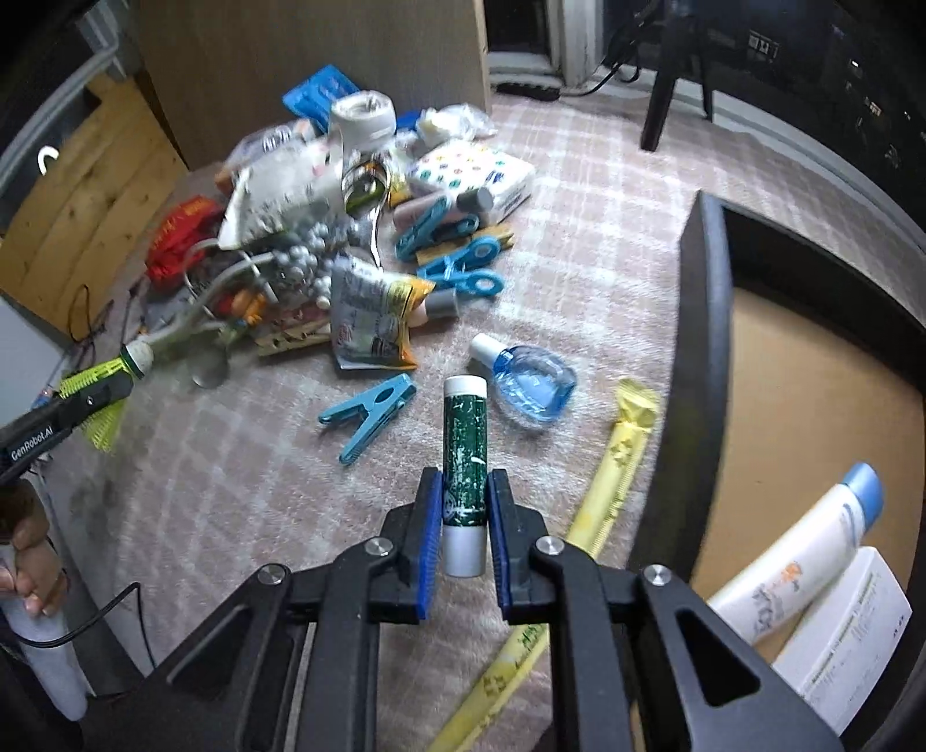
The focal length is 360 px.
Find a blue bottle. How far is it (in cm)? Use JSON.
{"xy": [533, 376], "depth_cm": 16.7}
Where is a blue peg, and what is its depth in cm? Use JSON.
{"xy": [370, 419], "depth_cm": 16.9}
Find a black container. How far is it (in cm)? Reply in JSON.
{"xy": [702, 370], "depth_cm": 12.4}
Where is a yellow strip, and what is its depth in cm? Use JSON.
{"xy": [613, 463], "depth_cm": 14.7}
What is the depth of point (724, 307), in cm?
12.1
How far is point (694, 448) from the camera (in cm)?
11.4
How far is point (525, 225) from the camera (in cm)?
20.9
